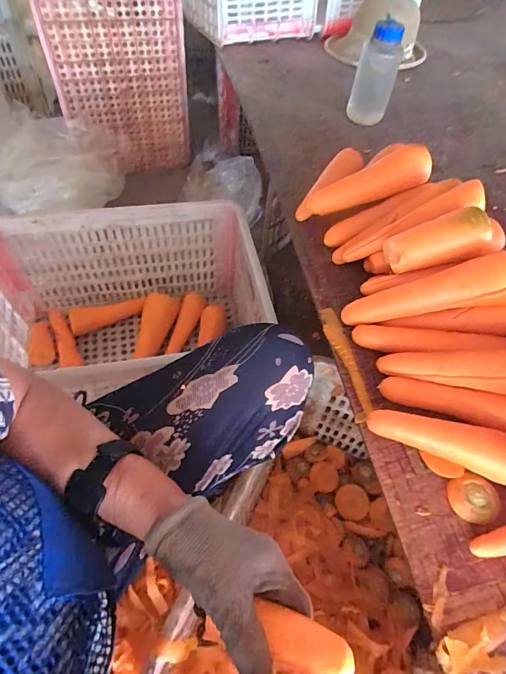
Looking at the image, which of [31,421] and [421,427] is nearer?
[31,421]

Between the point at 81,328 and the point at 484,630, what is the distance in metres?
0.846

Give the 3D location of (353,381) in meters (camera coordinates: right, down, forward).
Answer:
(0.131, 0.058, 0.512)

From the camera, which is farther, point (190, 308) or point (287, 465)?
point (190, 308)

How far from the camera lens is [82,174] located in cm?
99.3

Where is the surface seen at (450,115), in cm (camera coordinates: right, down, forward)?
(44.3, -49.7, 88.5)

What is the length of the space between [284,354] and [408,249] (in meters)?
0.234

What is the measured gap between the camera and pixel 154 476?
0.337m

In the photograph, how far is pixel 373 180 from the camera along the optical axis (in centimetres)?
62.3

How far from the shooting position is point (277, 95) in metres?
0.909

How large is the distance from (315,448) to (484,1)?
186.8 centimetres

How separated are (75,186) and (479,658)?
1.145 meters

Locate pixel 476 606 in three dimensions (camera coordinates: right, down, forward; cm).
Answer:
(21.9, 26.5, 38.7)

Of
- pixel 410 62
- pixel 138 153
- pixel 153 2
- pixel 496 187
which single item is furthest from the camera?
pixel 138 153

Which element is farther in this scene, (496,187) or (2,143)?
(2,143)

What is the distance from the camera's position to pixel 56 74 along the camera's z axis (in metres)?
0.976

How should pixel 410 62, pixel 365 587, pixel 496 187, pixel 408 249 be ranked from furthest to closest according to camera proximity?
pixel 410 62 → pixel 496 187 → pixel 365 587 → pixel 408 249

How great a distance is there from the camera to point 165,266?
89.0 centimetres

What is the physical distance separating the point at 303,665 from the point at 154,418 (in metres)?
0.235

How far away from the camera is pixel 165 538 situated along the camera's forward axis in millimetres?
300

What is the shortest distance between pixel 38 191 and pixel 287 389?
36.77 inches

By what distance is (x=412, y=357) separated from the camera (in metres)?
0.494

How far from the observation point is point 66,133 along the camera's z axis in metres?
1.009
